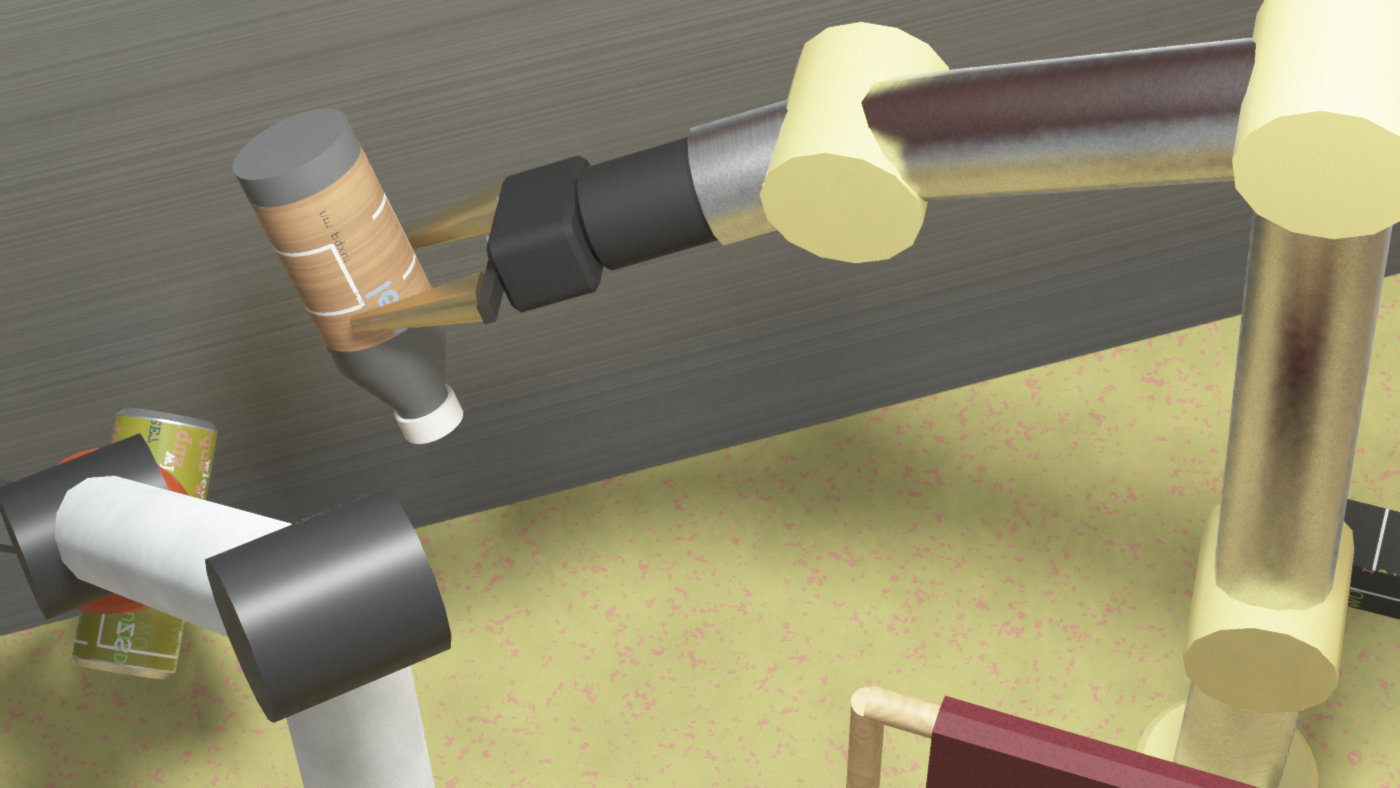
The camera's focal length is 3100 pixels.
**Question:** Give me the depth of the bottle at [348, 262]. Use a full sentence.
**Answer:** From where the picture was taken, the bottle at [348, 262] is about 1.39 m away.

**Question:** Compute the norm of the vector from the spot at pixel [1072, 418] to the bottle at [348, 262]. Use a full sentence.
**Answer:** The vector from the spot at pixel [1072, 418] to the bottle at [348, 262] has a length of 0.53 m.

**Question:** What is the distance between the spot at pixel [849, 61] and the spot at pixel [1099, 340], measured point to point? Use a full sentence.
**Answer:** As the crow flies, the spot at pixel [849, 61] to the spot at pixel [1099, 340] is 0.57 m.

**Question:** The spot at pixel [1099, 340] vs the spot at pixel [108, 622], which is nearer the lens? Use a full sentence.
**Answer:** Checking the spot at pixel [1099, 340] against the spot at pixel [108, 622], the one with less depth is the spot at pixel [108, 622].

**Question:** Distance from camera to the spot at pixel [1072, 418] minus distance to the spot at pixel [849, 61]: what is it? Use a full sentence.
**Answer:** The additional distance from the camera to the spot at pixel [1072, 418], beyond the spot at pixel [849, 61], is 0.42 m.

